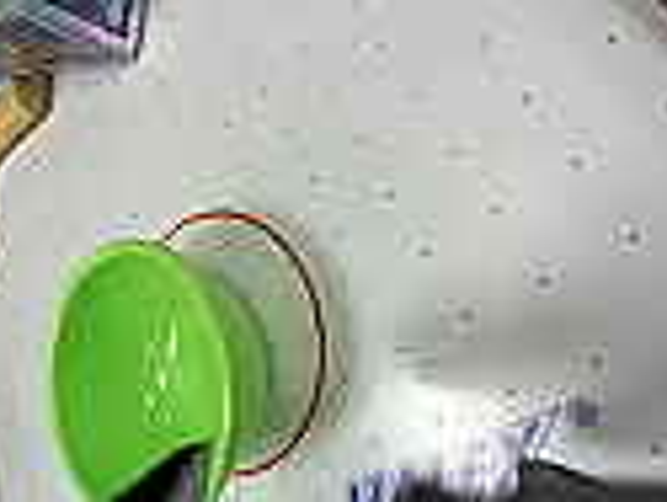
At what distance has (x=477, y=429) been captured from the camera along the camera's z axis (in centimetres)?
16.0

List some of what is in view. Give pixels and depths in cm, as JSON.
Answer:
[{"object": "red-ringed circle", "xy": [301, 333], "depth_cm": 19.7}]

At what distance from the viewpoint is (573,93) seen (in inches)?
5.85

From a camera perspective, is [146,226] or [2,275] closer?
[146,226]

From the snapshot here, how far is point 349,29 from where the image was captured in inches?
7.43

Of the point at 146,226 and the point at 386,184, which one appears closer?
the point at 386,184

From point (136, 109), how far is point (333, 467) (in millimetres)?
207

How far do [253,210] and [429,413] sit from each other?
109 millimetres

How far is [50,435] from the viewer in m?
0.295

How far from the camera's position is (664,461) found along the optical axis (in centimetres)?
13.5

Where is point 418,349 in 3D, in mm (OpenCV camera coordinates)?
(29, 34, 171)

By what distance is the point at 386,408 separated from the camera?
6.93 inches

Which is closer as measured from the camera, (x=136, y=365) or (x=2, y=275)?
(x=136, y=365)

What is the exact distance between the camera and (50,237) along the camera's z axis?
0.989 feet

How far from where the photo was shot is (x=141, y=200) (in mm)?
252

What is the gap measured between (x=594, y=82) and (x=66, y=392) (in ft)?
0.761

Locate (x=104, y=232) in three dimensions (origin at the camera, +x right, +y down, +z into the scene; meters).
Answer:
(-0.134, -0.011, 0.271)

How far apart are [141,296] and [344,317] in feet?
0.308
